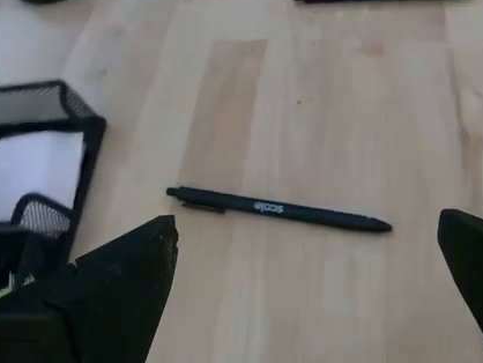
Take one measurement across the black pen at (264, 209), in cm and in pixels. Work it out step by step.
Physical span: about 14.5 cm
Edges: (167, 194), (391, 229)
Span in the image = sqrt((391 - 167)^2 + (229 - 194)^2) = 227 px
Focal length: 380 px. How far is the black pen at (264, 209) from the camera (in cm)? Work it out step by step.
Distance = focal length * physical span / span in the image = 380 * 14.5 / 227 = 24.3 cm
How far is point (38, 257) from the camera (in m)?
0.23
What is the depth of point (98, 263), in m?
0.07
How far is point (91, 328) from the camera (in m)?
0.07
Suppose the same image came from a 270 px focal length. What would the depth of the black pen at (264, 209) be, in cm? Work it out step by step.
Distance = focal length * physical span / span in the image = 270 * 14.5 / 227 = 17.2 cm
